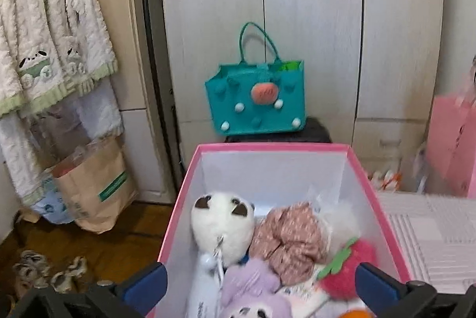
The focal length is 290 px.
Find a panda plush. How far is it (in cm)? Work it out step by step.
Location: (220, 217)
Edges: (191, 223), (252, 235)
Size in the image = sqrt((252 - 191)^2 + (235 - 223)^2) = 62 px
Actual size ≈ 7.1 cm
Depth = focal length * actual size / size in the image = 290 * 7.1 / 62 = 33.2 cm
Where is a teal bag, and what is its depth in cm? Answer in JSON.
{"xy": [250, 99], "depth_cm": 86.5}
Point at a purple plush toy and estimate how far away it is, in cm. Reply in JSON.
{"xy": [255, 317], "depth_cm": 25.2}
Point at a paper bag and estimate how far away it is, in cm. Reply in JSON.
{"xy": [97, 188], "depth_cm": 105.4}
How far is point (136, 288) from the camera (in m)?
0.104
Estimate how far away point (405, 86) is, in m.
1.004
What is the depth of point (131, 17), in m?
0.935
